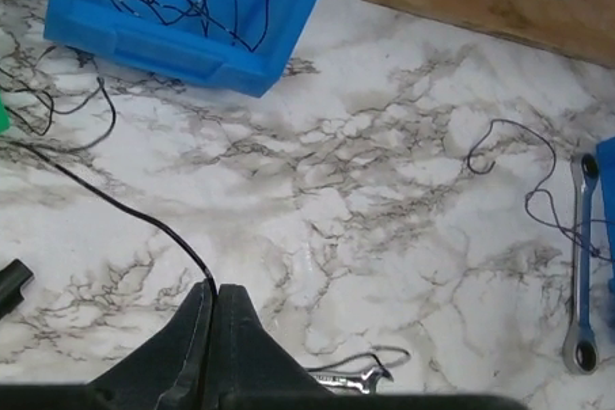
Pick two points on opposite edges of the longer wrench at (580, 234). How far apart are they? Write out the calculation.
Real span: about 22.6 cm
Endpoints: (580, 155), (580, 374)
Span in pixels = 374 - 155 = 219 px
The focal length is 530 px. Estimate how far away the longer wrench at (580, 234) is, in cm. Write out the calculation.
Distance from the camera = focal length * real span / span in pixels = 530 * 22.6 / 219 = 54.7 cm
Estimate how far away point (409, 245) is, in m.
0.450
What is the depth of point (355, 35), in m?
0.472
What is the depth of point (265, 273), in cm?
39.1
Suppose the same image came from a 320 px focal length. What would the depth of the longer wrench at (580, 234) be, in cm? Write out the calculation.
Distance from the camera = focal length * real span / span in pixels = 320 * 22.6 / 219 = 33.0 cm
